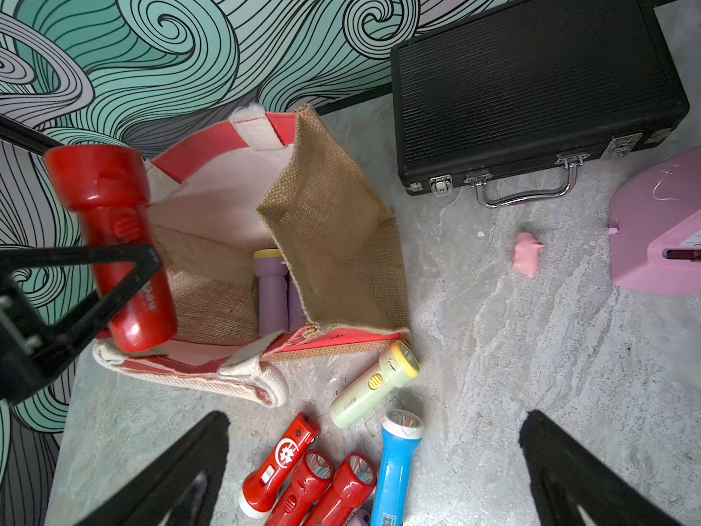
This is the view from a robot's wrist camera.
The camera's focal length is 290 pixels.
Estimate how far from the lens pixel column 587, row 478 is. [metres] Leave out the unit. 0.065
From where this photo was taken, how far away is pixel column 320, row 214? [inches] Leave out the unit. 11.0
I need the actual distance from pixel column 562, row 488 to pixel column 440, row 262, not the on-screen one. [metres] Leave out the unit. 0.328
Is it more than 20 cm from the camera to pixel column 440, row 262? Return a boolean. True
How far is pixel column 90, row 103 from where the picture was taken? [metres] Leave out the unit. 0.568
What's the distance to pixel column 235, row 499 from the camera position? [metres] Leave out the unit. 0.428
